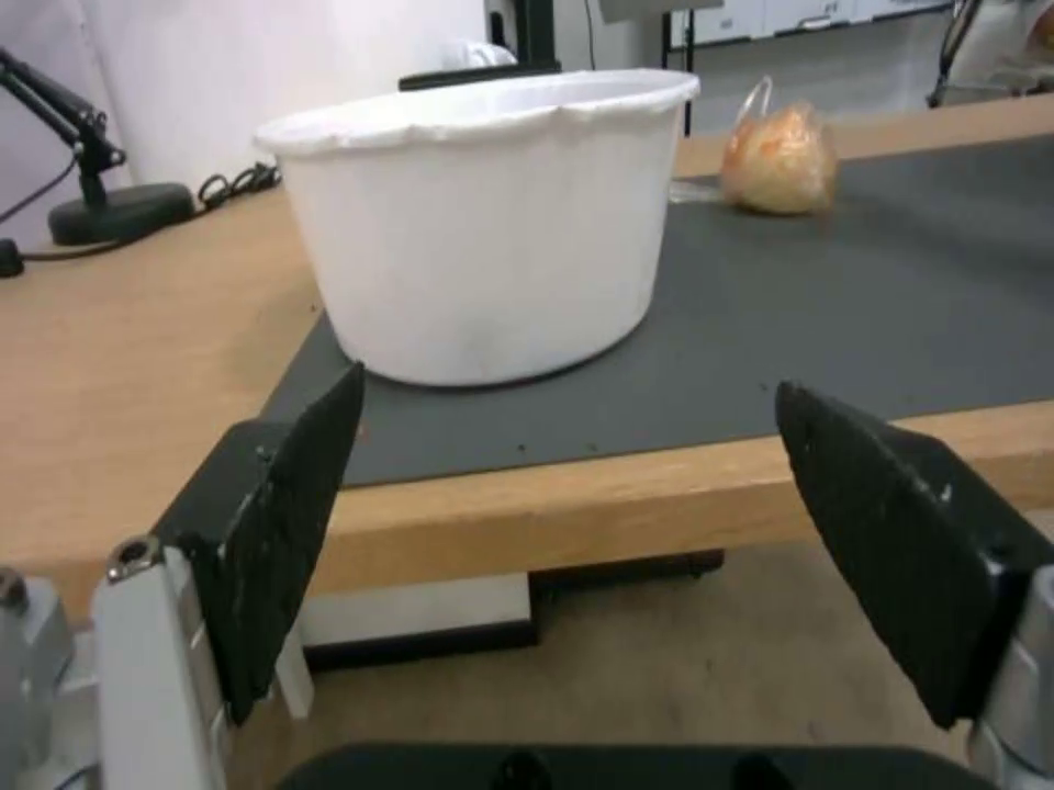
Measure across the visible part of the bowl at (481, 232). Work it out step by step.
True size ≈ 17.4 cm
Edge pixels: (310, 258), (666, 205)
Size in pixels = √((666 − 310)² + (258 − 205)²) = 360 px
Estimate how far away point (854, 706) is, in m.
1.005
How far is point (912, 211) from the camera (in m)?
0.390
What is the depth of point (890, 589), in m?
0.088
